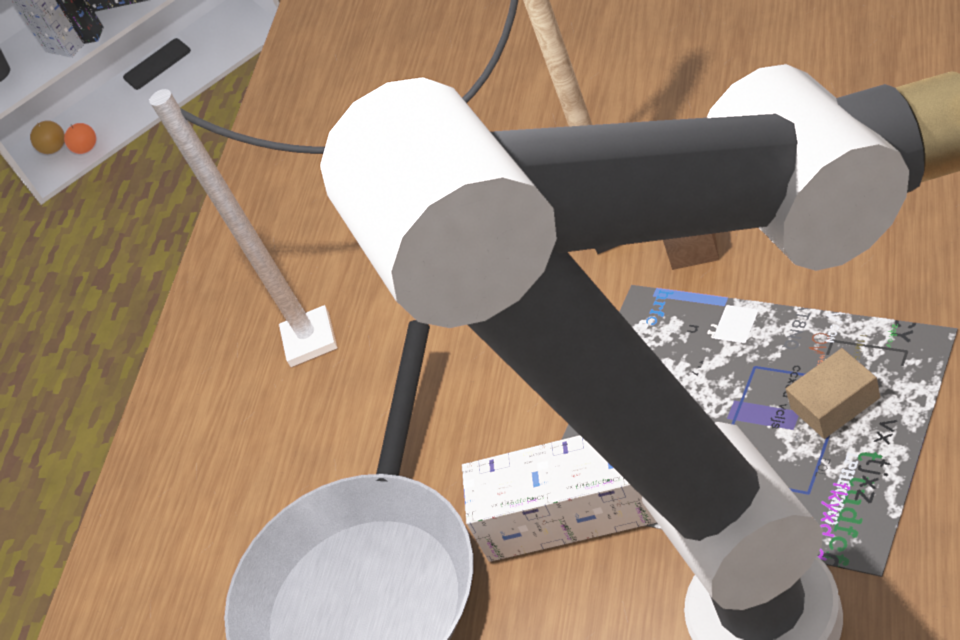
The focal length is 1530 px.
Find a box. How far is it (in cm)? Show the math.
Location: (547, 499)
Edges: (543, 445), (566, 543)
Size in pixels = √((566 − 543)² + (543 − 445)²) = 101 px
Actual size ≈ 9.2 cm
Distance from the camera = focal length × actual size ÷ size in pixels = 1530 × 9.2 ÷ 101 = 139.4 cm
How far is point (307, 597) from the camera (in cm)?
144.0
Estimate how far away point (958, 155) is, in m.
1.01
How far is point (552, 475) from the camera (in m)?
1.36
